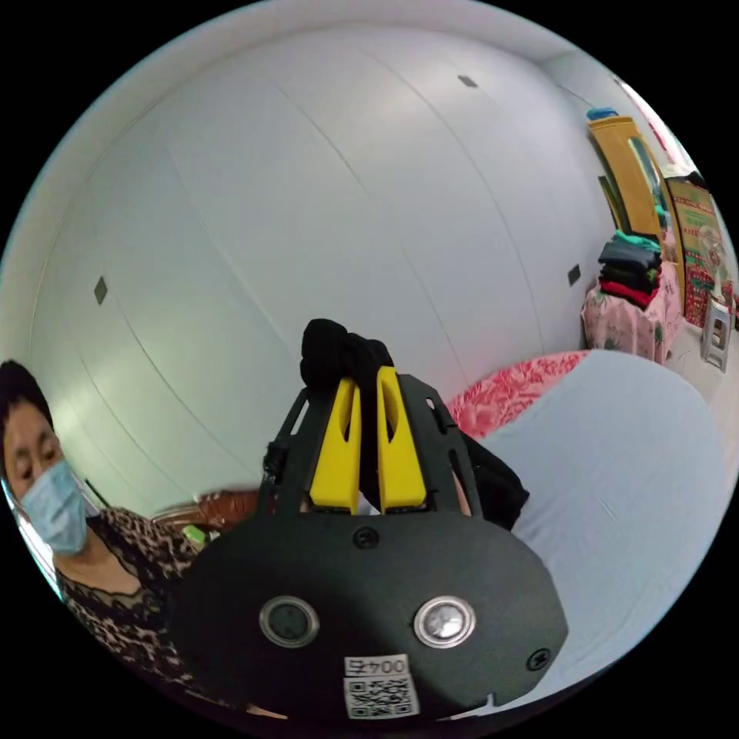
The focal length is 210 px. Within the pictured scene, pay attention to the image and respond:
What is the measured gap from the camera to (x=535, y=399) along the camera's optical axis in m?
0.607

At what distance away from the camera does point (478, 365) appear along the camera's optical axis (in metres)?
0.851

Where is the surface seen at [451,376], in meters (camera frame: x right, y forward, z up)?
(0.339, 0.848, 0.000)

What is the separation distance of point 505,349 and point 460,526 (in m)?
1.011

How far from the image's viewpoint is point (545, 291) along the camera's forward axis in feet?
2.651

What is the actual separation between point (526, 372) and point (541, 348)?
1.196 feet

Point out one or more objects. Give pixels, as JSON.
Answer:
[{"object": "bed", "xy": [616, 462]}, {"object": "black pants", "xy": [339, 350]}]

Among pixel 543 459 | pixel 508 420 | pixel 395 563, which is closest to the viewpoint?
pixel 395 563

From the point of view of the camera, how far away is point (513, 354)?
871 mm

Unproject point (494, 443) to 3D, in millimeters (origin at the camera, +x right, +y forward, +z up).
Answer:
(396, 596, -209)

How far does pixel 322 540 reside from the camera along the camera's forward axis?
0.144 feet

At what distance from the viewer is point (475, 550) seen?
40mm

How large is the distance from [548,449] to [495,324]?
0.551m

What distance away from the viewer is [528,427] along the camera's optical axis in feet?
1.810

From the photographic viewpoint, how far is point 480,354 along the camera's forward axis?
83.7 cm

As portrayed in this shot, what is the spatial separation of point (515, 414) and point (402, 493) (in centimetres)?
74.6

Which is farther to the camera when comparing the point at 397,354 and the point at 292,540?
the point at 397,354

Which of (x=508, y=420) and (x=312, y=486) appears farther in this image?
(x=508, y=420)
